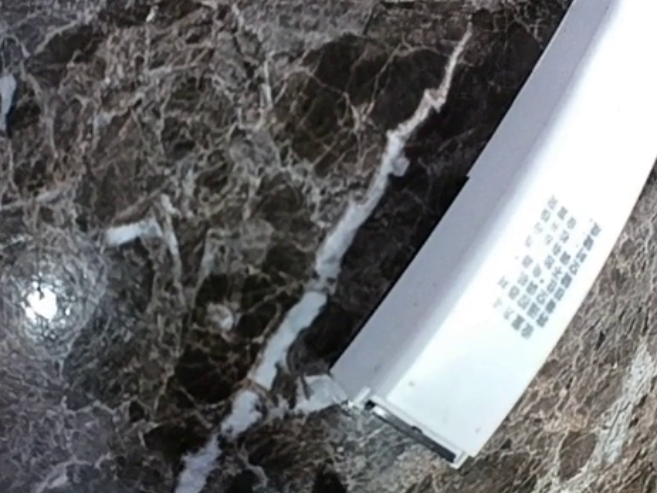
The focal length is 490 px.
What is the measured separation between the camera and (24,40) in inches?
3.22

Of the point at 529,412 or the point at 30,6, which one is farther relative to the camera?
the point at 529,412

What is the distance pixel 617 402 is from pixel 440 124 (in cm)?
10.1

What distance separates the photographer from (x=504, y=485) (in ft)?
0.394

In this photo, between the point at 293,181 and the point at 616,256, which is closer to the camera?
the point at 293,181

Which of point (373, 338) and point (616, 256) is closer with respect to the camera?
point (373, 338)

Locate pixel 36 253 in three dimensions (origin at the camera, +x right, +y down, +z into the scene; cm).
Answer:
(-6.0, 0.2, 8.8)

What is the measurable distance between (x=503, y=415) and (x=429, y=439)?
16 mm

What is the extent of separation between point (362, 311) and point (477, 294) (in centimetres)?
3.0

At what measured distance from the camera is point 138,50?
8.8cm

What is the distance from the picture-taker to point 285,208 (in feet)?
0.323

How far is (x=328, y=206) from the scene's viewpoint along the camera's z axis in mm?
100

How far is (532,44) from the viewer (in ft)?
0.352

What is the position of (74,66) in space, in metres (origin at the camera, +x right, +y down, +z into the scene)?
(-0.051, -0.037, 0.085)

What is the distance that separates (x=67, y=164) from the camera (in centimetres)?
8.7

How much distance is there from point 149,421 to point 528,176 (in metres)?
0.091

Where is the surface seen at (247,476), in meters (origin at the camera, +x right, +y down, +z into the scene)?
(-0.018, 0.053, 0.103)

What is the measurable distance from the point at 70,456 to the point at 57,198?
0.059m

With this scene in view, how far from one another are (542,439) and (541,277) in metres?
0.064

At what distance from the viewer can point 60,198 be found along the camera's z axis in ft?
0.288

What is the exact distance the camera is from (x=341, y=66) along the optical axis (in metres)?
0.098
